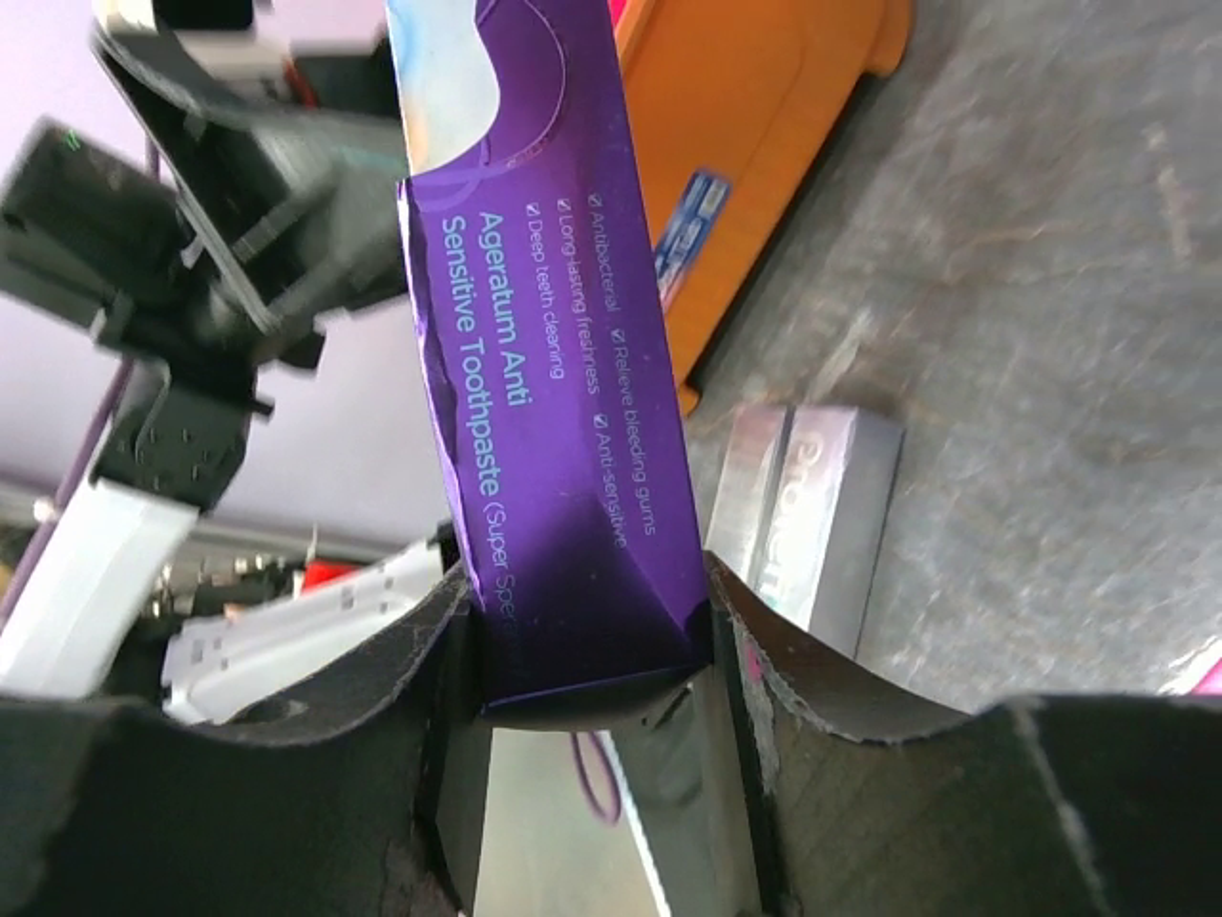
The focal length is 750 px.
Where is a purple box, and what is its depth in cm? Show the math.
Location: (541, 333)
Endpoints: (426, 372), (663, 331)
Size in the image = √((663 − 426)² + (372 − 331)²) = 241 px
Real size ≈ 3.7 cm
Depth = focal length × real size ÷ size in the image = 750 × 3.7 ÷ 241 = 11.5 cm
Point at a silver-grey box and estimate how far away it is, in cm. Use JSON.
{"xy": [808, 472], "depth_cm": 39.0}
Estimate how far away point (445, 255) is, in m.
0.11
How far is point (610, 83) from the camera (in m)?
0.12
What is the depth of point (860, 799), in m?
0.05
